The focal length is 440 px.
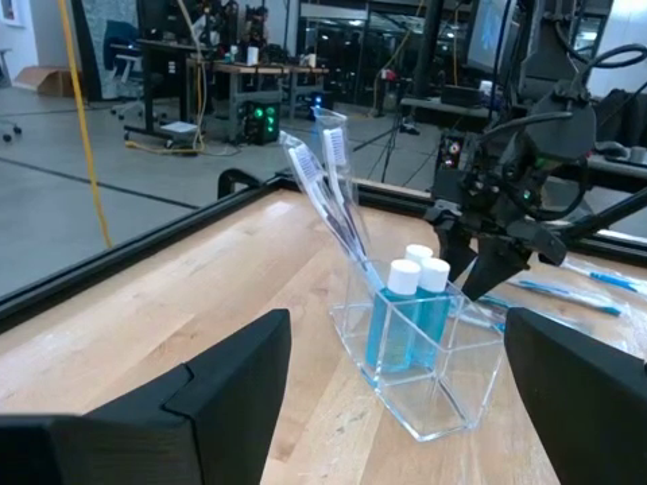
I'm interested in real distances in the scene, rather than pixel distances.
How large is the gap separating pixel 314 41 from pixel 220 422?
4.365m

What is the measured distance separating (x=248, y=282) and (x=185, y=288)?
63mm

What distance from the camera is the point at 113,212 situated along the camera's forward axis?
241.9 centimetres

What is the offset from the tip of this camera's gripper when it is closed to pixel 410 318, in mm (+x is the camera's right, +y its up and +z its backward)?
(51, -40, -231)

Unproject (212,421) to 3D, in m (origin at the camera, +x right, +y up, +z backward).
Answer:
(-0.016, -0.026, -0.065)

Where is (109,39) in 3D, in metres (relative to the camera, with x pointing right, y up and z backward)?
(-1.961, 1.871, -4.165)

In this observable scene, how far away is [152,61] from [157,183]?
1381 mm

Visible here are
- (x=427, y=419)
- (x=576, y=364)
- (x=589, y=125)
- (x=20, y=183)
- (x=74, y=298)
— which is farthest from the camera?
(x=20, y=183)

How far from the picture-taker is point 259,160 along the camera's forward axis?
356.7cm

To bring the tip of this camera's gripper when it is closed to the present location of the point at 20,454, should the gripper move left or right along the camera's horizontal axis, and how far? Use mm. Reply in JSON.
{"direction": "left", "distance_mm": 43}

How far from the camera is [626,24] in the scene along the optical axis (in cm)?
351.8

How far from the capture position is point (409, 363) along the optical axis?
1.175ft

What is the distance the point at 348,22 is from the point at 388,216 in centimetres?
372.7

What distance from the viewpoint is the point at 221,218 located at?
0.621 metres

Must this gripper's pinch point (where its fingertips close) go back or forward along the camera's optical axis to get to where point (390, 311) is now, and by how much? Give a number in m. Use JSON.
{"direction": "forward", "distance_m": 0.219}

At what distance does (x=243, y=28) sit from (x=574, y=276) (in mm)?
3367

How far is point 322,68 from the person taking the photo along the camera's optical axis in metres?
3.805

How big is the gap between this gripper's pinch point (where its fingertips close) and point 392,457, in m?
0.216

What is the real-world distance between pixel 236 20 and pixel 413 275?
347.9 cm

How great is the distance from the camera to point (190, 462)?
0.059 m

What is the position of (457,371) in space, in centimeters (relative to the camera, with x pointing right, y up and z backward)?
(11.5, -11.0, -36.5)

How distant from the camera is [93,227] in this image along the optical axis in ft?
7.374

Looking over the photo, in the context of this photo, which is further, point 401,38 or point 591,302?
point 401,38

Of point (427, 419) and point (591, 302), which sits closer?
point (427, 419)

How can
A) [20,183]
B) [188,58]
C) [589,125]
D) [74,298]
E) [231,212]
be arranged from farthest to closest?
[188,58] > [20,183] > [231,212] > [74,298] > [589,125]

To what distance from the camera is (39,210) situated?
2384 mm

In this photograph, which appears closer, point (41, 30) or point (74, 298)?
point (74, 298)
